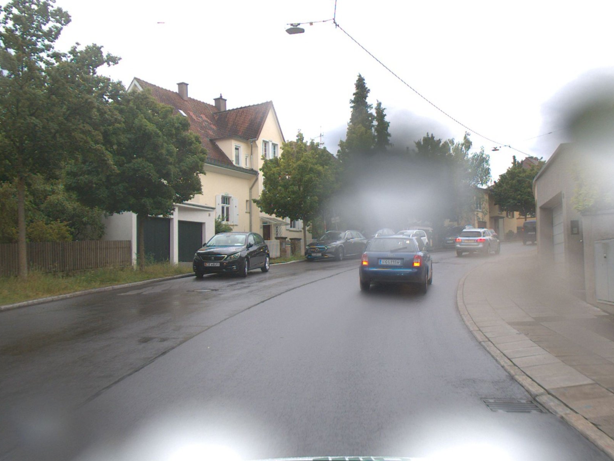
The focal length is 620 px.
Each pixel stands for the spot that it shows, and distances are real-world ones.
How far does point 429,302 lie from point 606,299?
3.78m

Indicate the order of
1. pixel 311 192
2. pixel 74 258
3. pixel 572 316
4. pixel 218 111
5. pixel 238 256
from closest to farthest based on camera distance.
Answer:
pixel 572 316, pixel 238 256, pixel 74 258, pixel 311 192, pixel 218 111

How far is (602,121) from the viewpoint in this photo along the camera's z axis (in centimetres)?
994

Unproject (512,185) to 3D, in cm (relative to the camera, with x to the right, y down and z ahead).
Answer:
(2273, -475, 6779)

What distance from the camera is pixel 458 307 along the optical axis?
500 inches

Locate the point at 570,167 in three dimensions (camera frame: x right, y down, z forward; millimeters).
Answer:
(5361, -1227, 12407)

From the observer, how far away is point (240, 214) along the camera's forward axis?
39467 millimetres

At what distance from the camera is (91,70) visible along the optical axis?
15167mm

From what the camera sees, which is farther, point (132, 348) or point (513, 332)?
point (513, 332)

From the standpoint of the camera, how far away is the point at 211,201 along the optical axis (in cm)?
3712

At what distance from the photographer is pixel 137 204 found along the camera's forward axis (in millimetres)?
19745

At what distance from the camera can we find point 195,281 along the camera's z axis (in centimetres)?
2000

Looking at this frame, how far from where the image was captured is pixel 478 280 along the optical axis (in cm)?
1873

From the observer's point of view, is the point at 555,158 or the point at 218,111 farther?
the point at 218,111

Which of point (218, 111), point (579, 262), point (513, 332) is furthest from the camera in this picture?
point (218, 111)

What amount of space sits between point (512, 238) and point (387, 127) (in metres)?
29.4

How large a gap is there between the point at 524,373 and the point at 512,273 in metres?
14.4

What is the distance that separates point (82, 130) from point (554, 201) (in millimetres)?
12001

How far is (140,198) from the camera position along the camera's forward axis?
20623mm

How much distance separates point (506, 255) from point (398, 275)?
19.3 meters

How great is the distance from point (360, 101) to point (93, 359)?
46404 mm

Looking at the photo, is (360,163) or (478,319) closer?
(478,319)

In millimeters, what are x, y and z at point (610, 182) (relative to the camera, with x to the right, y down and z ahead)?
(5079, -769, 10190)
